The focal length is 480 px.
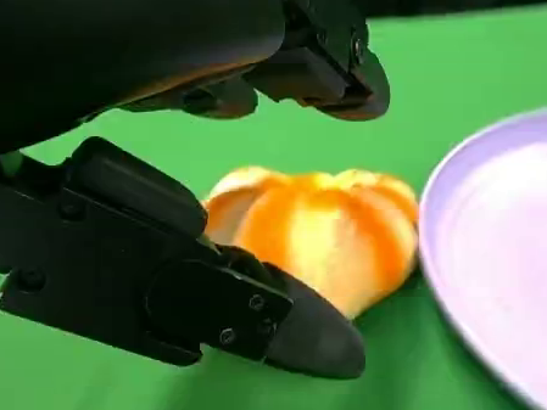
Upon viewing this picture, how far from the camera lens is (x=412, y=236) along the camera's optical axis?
0.668 ft

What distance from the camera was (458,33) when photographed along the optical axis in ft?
1.370

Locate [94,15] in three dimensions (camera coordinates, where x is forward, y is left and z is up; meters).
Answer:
(0.063, 0.024, 0.025)

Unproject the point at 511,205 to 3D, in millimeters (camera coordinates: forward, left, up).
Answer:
(236, -119, 0)

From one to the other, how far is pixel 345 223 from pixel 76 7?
0.137 metres

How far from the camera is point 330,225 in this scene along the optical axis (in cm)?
18.2

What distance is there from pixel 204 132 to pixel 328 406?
0.228 meters

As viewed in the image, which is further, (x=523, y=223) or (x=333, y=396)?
(x=523, y=223)

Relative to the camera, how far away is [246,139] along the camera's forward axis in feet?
1.098

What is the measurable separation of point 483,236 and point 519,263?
2.1 centimetres

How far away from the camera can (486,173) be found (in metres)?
0.246

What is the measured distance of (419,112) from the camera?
32.7cm

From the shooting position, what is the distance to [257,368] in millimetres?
198

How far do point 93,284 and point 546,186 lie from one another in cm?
23.2

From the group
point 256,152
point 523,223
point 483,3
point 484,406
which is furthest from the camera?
point 483,3

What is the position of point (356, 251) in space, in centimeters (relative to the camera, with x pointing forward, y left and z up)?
(18.3, -3.2, -1.8)

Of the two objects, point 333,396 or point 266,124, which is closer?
point 333,396

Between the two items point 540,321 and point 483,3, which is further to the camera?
point 483,3

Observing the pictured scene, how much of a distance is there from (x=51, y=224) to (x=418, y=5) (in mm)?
799

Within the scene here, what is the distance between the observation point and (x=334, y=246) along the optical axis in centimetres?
17.9

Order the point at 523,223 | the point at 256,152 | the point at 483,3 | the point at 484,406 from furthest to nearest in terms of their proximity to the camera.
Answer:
the point at 483,3
the point at 256,152
the point at 523,223
the point at 484,406

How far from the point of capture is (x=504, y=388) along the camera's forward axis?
175mm

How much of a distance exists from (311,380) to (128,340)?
11.6 cm
